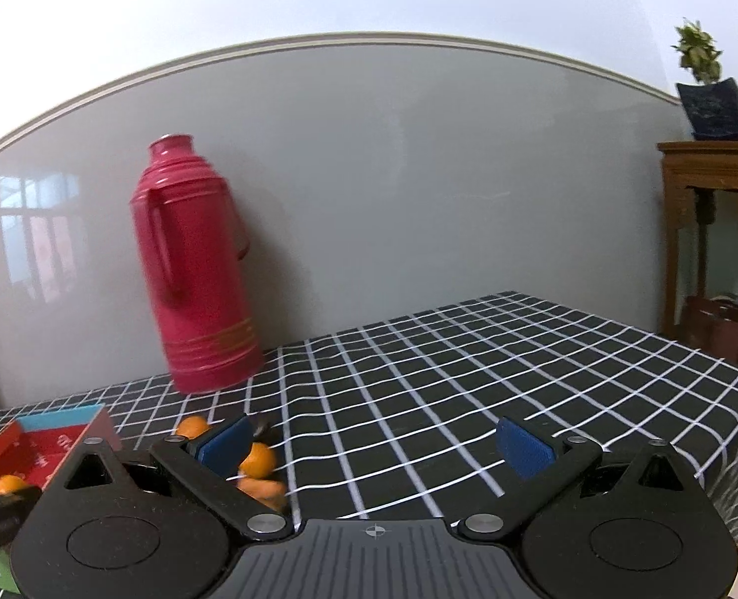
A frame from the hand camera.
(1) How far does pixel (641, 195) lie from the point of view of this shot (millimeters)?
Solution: 809 mm
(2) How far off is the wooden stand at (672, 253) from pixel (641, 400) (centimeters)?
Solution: 73.4 cm
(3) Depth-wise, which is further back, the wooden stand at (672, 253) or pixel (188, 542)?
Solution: The wooden stand at (672, 253)
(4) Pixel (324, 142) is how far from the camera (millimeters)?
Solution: 593 mm
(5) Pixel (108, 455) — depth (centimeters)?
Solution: 6.8 cm
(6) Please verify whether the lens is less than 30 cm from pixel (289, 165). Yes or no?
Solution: No
